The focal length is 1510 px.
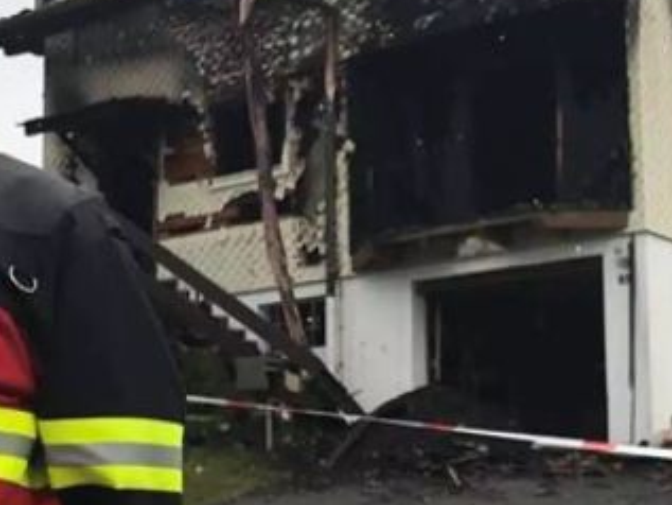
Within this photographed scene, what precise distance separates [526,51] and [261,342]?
429cm

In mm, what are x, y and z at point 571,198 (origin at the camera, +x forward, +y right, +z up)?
(15515, 2438, 560)

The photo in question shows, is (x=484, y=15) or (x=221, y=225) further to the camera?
(x=221, y=225)

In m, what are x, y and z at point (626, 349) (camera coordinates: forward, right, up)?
(14.75, 2.86, -0.95)

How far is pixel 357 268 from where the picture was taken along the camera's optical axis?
1696 centimetres

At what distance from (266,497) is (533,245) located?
14.1 ft

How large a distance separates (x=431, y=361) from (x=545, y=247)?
214 centimetres

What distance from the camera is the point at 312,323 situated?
57.7 ft

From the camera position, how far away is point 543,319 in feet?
60.7

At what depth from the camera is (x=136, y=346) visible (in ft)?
7.31

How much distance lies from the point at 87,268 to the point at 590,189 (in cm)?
1354

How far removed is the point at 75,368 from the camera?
2160mm

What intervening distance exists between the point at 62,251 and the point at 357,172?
590 inches

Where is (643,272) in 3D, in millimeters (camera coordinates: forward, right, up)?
(14755, 3032, -198)

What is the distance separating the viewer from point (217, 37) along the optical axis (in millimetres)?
18975

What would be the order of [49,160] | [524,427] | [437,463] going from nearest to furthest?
1. [437,463]
2. [524,427]
3. [49,160]

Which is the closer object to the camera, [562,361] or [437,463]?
[437,463]

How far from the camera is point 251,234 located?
1835 centimetres

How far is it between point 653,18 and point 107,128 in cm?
787

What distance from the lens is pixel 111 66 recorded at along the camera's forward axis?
67.1ft

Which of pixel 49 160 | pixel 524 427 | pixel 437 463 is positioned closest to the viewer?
pixel 437 463

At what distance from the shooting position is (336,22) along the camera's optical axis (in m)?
17.3

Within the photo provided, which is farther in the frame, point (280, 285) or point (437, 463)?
point (280, 285)
